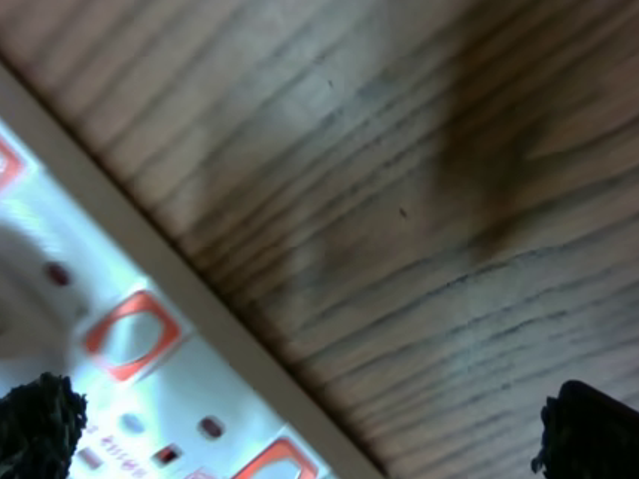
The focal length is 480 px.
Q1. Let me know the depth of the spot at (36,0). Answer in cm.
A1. Approximately 11.6 cm

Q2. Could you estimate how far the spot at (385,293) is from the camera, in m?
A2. Approximately 0.131 m

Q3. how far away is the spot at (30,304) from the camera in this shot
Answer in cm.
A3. Approximately 10.9 cm

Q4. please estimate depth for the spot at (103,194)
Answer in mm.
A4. Approximately 125 mm

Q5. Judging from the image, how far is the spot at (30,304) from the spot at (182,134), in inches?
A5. Approximately 2.1 in

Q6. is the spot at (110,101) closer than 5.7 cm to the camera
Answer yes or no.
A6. No

